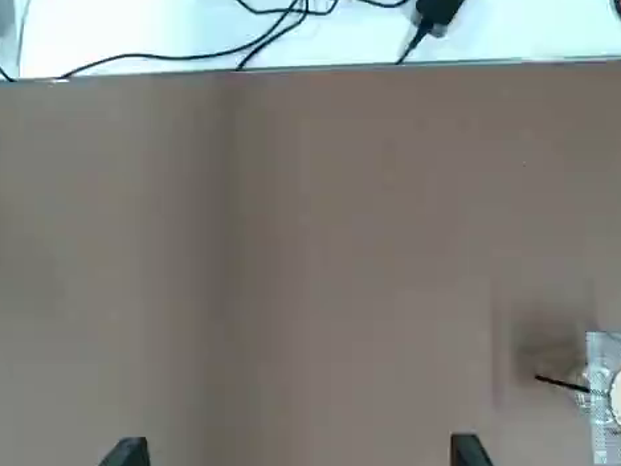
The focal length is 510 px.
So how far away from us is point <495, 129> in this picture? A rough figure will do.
66 cm
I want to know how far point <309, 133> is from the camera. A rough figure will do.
67 cm
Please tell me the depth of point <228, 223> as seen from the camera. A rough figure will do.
66 cm
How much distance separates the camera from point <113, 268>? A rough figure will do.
66 cm
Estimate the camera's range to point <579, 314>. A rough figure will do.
61 cm
